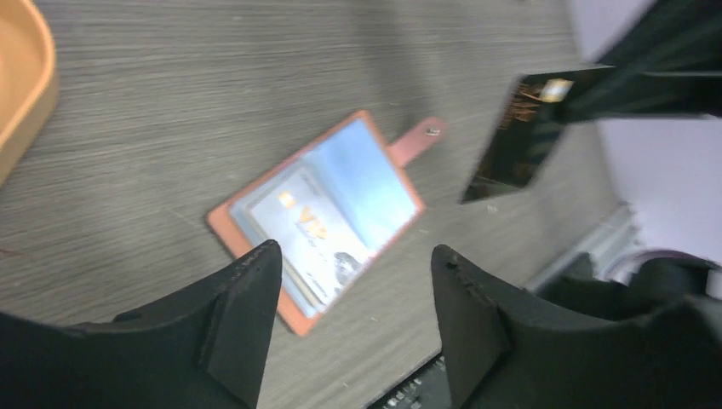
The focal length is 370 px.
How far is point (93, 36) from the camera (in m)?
0.207
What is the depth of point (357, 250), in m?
0.279
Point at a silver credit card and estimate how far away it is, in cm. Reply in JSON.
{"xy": [296, 216], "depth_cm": 25.3}
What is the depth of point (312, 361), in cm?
26.1
